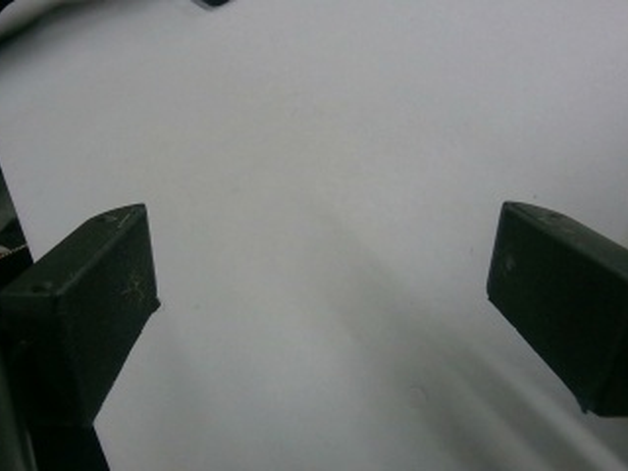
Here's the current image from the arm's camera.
Operator: Identify whichever of pixel (413, 281) and pixel (30, 324) lies farther from the camera.
Robot: Pixel (413, 281) is deeper.
Operator: From this vantage point, how far off is pixel (464, 134)? Give it in metres. Roughly is fine.
Robot: Looks like 0.19 meters.
Operator: How far from the camera would you say pixel (236, 101) is? Give it in metres. Roughly is fine.
Robot: Somewhere near 0.24 meters.
